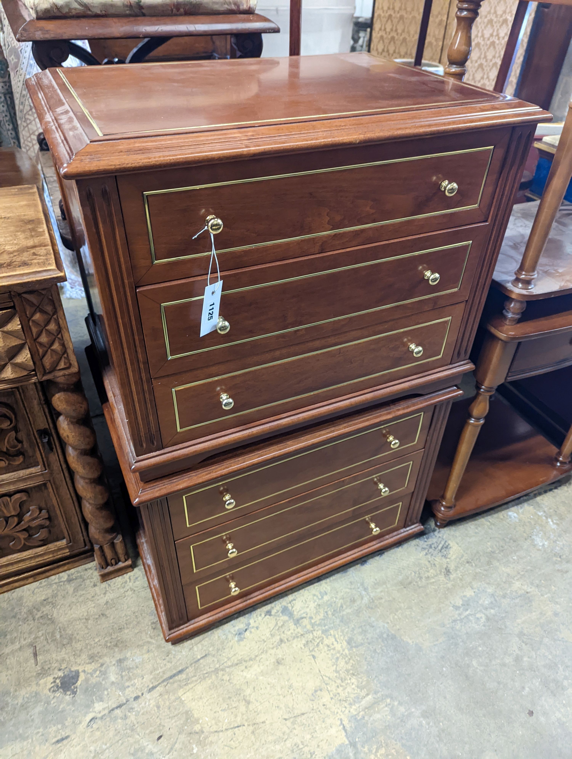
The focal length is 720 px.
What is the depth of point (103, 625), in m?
1.70
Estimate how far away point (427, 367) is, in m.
1.56
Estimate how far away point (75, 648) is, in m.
1.65
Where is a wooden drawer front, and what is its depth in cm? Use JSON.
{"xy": [306, 202], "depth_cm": 117.1}
